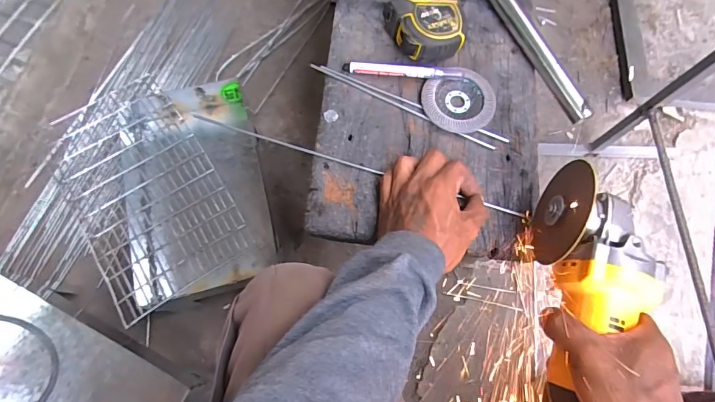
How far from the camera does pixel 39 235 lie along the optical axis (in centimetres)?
77.3

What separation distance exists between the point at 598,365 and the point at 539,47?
13.75 inches

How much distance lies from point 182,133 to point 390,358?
0.574 meters

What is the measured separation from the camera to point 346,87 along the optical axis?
451 millimetres

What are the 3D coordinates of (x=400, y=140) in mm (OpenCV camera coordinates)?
(48, -67, 437)

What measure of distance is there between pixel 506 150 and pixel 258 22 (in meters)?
0.750

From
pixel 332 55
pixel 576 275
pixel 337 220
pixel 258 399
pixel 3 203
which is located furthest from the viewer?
pixel 3 203

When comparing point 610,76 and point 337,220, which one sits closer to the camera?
point 337,220

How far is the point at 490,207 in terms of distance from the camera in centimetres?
41.6

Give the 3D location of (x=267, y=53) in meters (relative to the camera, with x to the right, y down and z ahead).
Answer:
(-0.206, -0.339, 0.905)

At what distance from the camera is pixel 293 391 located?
211 mm

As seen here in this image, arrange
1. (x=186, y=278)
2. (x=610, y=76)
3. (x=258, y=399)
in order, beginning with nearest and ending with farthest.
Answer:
1. (x=258, y=399)
2. (x=186, y=278)
3. (x=610, y=76)

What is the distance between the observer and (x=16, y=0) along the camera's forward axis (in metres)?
0.837

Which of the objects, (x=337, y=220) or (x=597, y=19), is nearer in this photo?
(x=337, y=220)

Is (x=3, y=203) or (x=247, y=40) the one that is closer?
(x=3, y=203)

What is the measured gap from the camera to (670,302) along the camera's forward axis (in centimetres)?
79.5

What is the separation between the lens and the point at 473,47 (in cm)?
47.6

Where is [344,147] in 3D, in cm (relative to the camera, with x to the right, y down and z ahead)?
(-1.4, -5.8, 43.0)

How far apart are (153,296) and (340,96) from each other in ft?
1.365

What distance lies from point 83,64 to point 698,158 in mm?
1411

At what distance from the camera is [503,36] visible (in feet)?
1.572

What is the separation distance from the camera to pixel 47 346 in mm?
610

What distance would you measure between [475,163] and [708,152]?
794 millimetres
